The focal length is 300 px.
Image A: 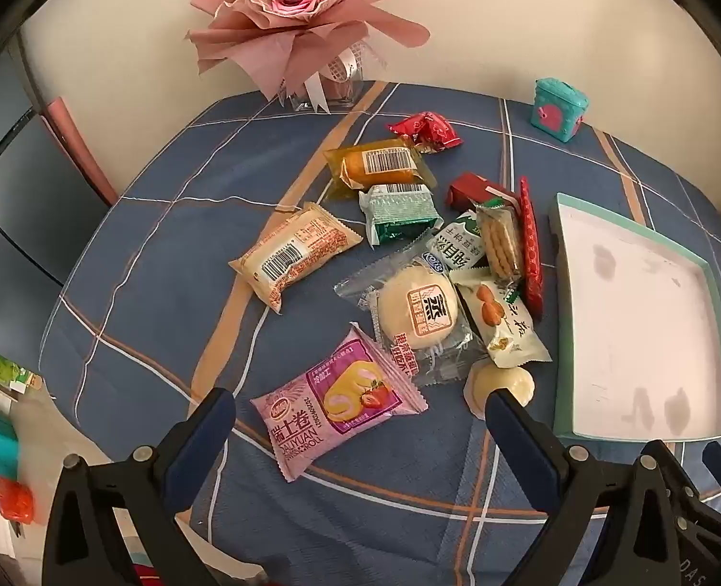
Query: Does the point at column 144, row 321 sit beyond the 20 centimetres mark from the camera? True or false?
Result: true
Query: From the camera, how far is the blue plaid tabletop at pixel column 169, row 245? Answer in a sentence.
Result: The camera sees the blue plaid tabletop at pixel column 169, row 245 at a depth of 30.2 centimetres.
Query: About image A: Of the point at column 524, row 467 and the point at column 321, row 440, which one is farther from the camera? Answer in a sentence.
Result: Between the point at column 321, row 440 and the point at column 524, row 467, the object deeper in the scene is the point at column 321, row 440.
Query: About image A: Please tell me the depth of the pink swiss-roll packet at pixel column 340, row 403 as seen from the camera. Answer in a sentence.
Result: As far as I can tell, the pink swiss-roll packet at pixel column 340, row 403 is 15.6 centimetres from the camera.
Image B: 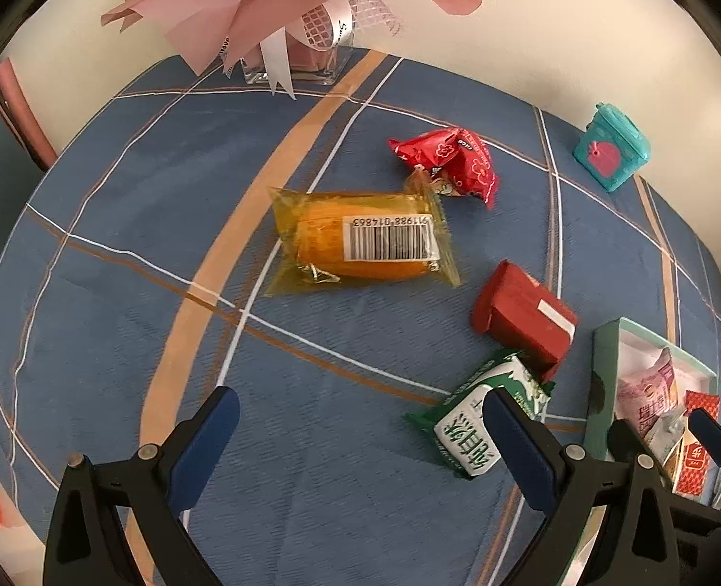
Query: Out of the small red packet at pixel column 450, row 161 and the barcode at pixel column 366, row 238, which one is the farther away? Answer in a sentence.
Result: As for the small red packet at pixel column 450, row 161 and the barcode at pixel column 366, row 238, the farther away is the small red packet.
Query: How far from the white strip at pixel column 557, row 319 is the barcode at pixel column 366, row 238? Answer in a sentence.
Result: The vector from the barcode at pixel column 366, row 238 to the white strip at pixel column 557, row 319 has a length of 12.7 centimetres.
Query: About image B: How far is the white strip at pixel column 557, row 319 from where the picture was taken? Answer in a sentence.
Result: From the lens, the white strip at pixel column 557, row 319 is about 15.4 centimetres away.
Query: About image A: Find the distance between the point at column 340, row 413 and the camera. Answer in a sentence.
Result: The distance from the camera to the point at column 340, row 413 is 15.5 centimetres.
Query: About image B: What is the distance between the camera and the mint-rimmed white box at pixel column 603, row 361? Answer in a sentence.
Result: The mint-rimmed white box at pixel column 603, row 361 appears at a camera distance of 15.5 centimetres.
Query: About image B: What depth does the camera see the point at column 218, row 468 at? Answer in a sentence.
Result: The point at column 218, row 468 has a depth from the camera of 13.0 centimetres.
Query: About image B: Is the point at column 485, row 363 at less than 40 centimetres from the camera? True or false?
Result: true
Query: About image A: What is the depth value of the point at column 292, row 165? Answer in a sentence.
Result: Relative to the camera, the point at column 292, row 165 sits at a depth of 34.2 centimetres.
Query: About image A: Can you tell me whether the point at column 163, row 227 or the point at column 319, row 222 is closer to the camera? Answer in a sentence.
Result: Of the point at column 163, row 227 and the point at column 319, row 222, the shallower in depth is the point at column 319, row 222.
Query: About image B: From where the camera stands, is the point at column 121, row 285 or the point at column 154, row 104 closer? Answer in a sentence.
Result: Weighing the point at column 121, row 285 against the point at column 154, row 104 for camera distance, the nearer is the point at column 121, row 285.
